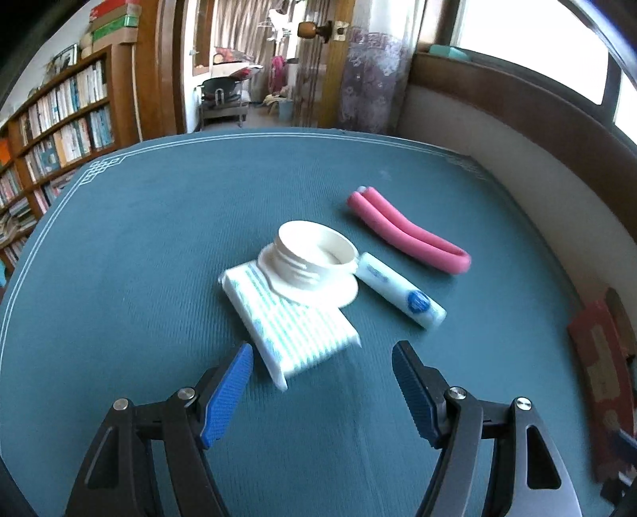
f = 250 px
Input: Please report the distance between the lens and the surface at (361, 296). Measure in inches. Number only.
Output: 6.4
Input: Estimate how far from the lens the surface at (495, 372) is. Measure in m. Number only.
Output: 0.136
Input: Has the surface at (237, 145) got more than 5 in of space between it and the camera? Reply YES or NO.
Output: YES
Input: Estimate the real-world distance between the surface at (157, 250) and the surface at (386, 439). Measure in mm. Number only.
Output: 205
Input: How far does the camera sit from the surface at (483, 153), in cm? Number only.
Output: 39.1
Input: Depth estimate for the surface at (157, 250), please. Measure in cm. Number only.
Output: 16.1
